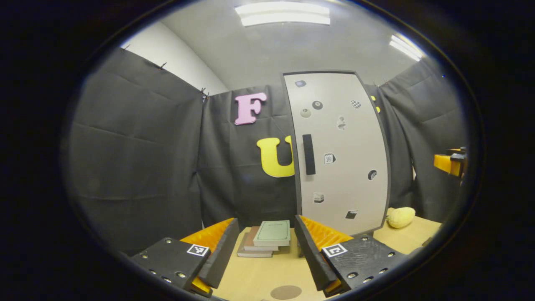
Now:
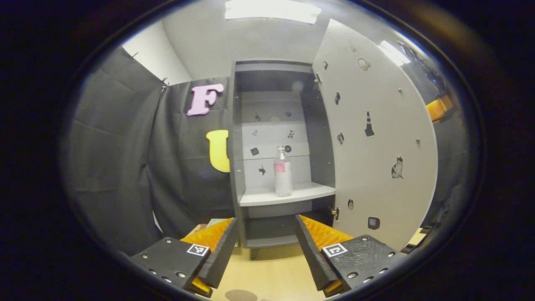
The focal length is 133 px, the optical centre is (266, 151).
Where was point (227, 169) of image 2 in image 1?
[280, 174]
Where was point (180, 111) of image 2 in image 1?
[227, 120]
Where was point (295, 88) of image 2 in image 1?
hidden
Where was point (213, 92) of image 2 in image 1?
[257, 101]
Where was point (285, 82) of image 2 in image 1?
hidden
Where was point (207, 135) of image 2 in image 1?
[258, 143]
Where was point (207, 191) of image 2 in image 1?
[259, 195]
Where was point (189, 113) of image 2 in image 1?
[236, 122]
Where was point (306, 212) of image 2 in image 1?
hidden
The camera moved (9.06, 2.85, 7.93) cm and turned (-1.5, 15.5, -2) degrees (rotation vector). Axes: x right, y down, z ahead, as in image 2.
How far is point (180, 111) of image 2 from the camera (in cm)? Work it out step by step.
Match in image 1: (227, 120)
Lens distortion: too large to triangulate
Depth by eye ≈ 87.0 cm
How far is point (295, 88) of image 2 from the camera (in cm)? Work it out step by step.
Match in image 1: hidden, so can't triangulate
Depth by eye ≈ 72.6 cm
